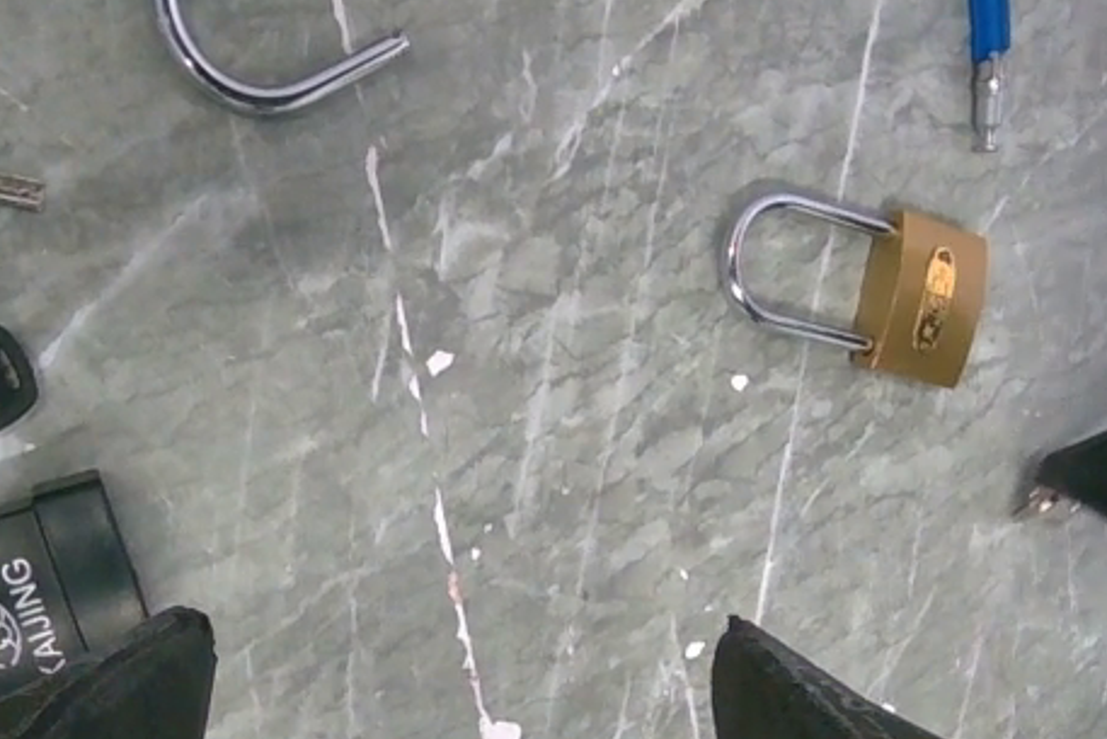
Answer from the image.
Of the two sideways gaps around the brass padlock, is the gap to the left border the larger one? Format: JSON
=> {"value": "yes"}
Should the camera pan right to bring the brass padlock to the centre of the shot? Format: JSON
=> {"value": "yes"}
